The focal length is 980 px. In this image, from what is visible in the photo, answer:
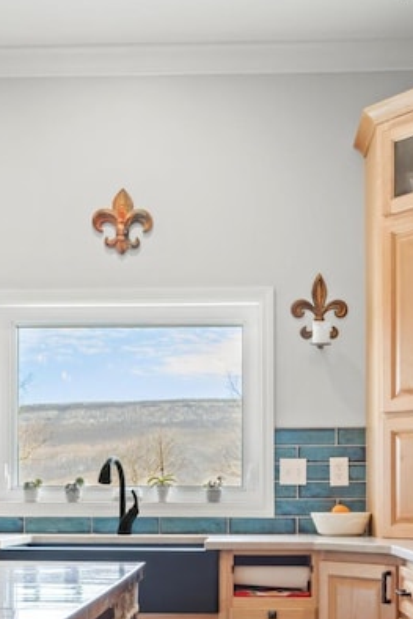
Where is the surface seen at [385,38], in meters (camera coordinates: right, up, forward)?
(0.73, 1.08, 4.23)

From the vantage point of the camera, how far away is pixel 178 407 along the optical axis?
4237 millimetres

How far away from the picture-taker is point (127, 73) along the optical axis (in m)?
4.38

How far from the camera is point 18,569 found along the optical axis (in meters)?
2.15

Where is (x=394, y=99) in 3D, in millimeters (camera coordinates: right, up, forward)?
(700, 761, 3809)

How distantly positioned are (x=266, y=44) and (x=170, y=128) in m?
0.52

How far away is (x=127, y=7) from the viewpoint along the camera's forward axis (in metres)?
4.00

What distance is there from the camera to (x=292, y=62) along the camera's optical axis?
14.2 feet

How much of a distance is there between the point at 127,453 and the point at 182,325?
0.60m

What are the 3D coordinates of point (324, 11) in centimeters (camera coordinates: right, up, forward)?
(46, 113, 403)

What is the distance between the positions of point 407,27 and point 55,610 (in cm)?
336

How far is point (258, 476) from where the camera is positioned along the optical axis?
4095mm

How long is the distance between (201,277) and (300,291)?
424 millimetres

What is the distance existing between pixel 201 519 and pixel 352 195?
150cm

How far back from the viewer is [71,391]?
4277 millimetres

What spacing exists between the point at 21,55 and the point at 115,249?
0.90 m

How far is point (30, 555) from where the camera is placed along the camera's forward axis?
349cm

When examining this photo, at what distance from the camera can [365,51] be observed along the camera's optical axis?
4278 millimetres
